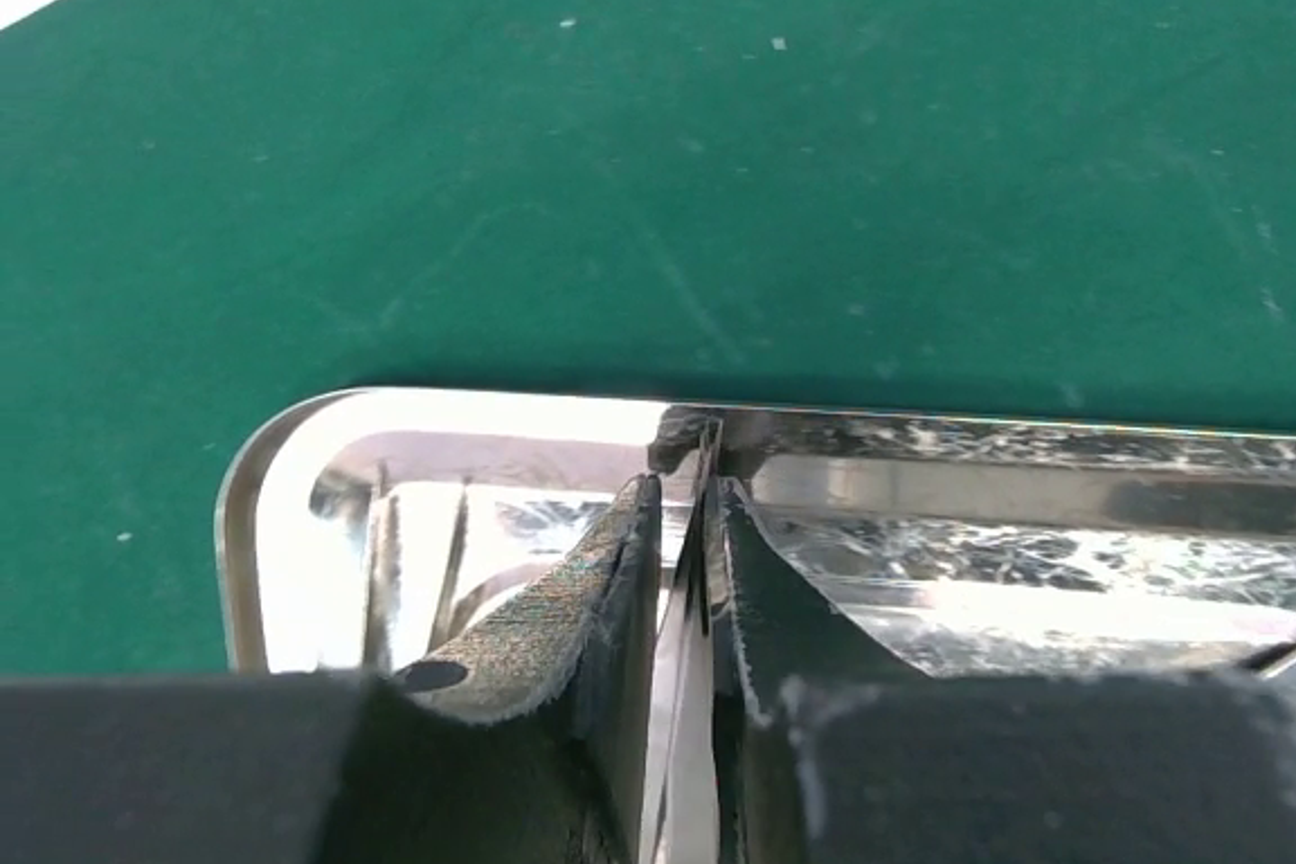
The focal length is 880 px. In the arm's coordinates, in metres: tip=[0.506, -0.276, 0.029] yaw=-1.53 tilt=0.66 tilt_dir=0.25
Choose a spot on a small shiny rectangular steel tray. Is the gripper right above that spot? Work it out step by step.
Small shiny rectangular steel tray: pixel (993, 547)
Where the gripper would land: (686, 486)
Gap right in the picture ≈ 0.053 m
Gap up in the picture ≈ -0.010 m
Picture right, in the arm's axes = (cos(yaw), sin(yaw)) = (cos(-1.53), sin(-1.53)) = (0.041, -0.999)
Picture up, in the arm's axes = (-sin(yaw), cos(yaw)) = (0.999, 0.041)
Move = gap right · picture right + gap up · picture up = 0.053 · (0.041, -0.999) + (-0.010) · (0.999, 0.041) = (-0.008, -0.053) m
Goal = tip + move = (0.506, -0.276) + (-0.008, -0.053) = (0.498, -0.329) m
Distance to move = √((-0.008)² + (-0.053)²) = 0.054 m
Lined up (within 0.02 m)? 0.054 ≥ 0.02, so no
